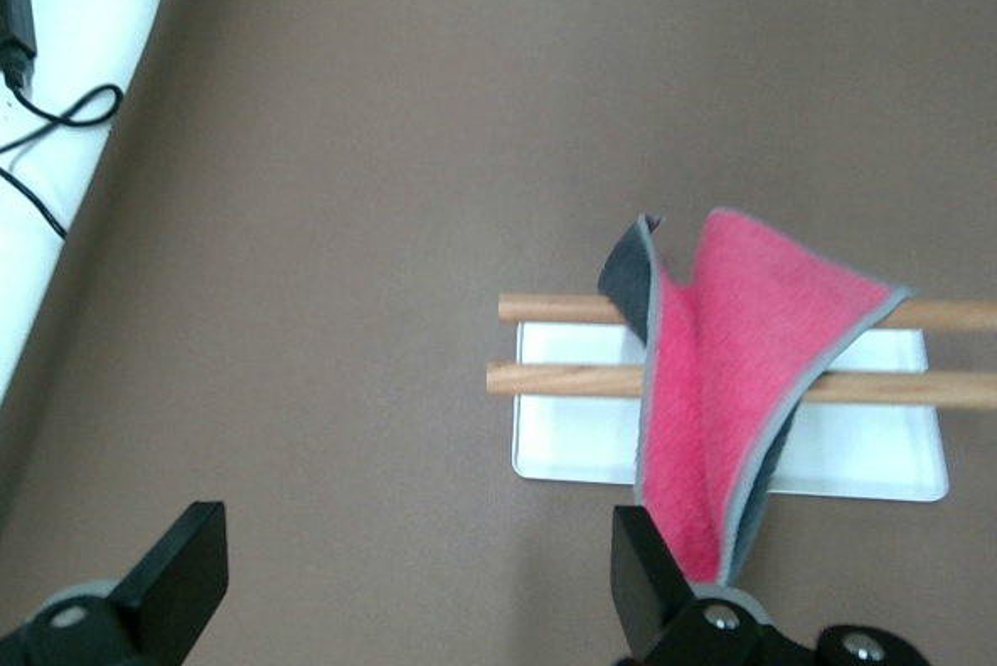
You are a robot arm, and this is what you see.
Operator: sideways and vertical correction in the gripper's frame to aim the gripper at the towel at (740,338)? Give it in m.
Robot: right: 0.121 meters, up: 0.026 meters
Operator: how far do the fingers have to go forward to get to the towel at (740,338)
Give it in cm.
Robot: 9.8 centimeters
